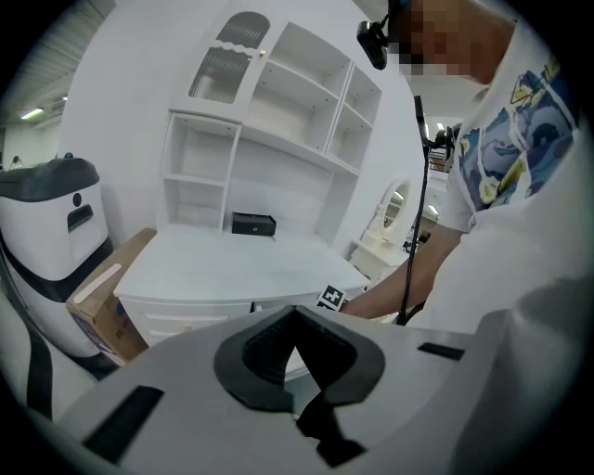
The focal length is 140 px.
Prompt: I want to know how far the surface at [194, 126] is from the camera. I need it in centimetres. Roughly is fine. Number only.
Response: 46

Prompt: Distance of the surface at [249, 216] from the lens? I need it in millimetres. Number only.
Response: 790

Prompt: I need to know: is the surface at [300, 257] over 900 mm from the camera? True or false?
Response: False.

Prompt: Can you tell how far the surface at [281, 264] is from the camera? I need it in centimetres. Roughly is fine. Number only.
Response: 58

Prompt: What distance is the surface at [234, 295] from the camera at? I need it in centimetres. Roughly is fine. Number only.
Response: 36

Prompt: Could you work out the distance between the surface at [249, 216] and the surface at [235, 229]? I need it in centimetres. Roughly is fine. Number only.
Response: 13

